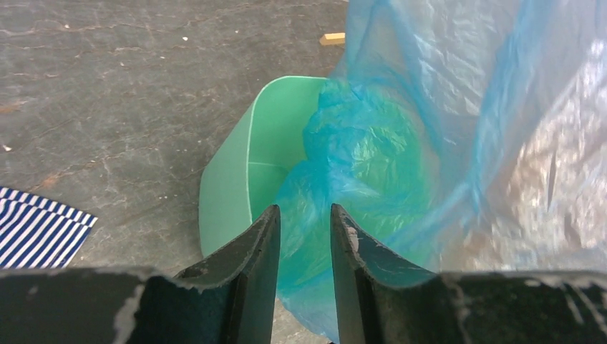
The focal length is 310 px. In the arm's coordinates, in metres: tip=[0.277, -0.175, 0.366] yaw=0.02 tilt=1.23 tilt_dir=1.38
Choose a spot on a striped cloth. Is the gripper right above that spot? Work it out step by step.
Striped cloth: at (45, 228)
Where the gripper would land: (183, 249)
Error right in the image ≈ -0.160 m
Error up in the image ≈ 0.021 m
Image right, in the arm's axes = (cos(yaw), sin(yaw)) = (cos(0.02), sin(0.02)) = (1.000, 0.020)
Image up, in the arm's axes = (-sin(yaw), cos(yaw)) = (-0.020, 1.000)
Move = error right × image right + error up × image up = -0.160 × (1.000, 0.020) + 0.021 × (-0.020, 1.000) = (-0.160, 0.018) m
New position = tip + move = (0.277, -0.175) + (-0.160, 0.018) = (0.117, -0.157) m
Length of the move = √((-0.160)² + 0.018²) = 0.161 m
Lined up (within 0.02 m)? 0.161 ≥ 0.02, so no
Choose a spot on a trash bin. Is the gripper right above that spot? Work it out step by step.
Trash bin: at (260, 152)
Where the gripper would land: (183, 249)
Error right in the image ≈ 0.095 m
Error up in the image ≈ 0.152 m
Image right, in the arm's axes = (cos(yaw), sin(yaw)) = (cos(0.02), sin(0.02)) = (1.000, 0.020)
Image up, in the arm's axes = (-sin(yaw), cos(yaw)) = (-0.020, 1.000)
Move = error right × image right + error up × image up = 0.095 × (1.000, 0.020) + 0.152 × (-0.020, 1.000) = (0.092, 0.154) m
New position = tip + move = (0.277, -0.175) + (0.092, 0.154) = (0.369, -0.021) m
Length of the move = √(0.092² + 0.154²) = 0.179 m
Lined up (within 0.02 m)? 0.179 ≥ 0.02, so no
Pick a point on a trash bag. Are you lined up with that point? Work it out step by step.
Trash bag: at (481, 60)
Where the gripper would land: (183, 249)
Error right in the image ≈ 0.103 m
Error up in the image ≈ 0.096 m
Image right, in the arm's axes = (cos(yaw), sin(yaw)) = (cos(0.02), sin(0.02)) = (1.000, 0.020)
Image up, in the arm's axes = (-sin(yaw), cos(yaw)) = (-0.020, 1.000)
Move = error right × image right + error up × image up = 0.103 × (1.000, 0.020) + 0.096 × (-0.020, 1.000) = (0.101, 0.098) m
New position = tip + move = (0.277, -0.175) + (0.101, 0.098) = (0.378, -0.077) m
Length of the move = √(0.101² + 0.098²) = 0.141 m
Lined up (within 0.02 m)? 0.141 ≥ 0.02, so no
